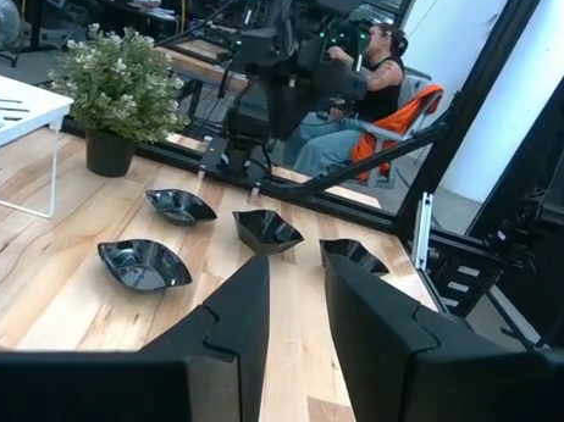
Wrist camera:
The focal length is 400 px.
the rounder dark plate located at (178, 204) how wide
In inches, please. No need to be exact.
3
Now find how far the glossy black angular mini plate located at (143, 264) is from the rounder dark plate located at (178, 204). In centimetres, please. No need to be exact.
15
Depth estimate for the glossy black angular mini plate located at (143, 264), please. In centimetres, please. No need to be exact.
45
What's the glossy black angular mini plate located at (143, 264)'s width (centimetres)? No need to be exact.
8
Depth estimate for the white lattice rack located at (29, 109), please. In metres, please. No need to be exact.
0.41
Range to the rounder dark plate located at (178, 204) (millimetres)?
587
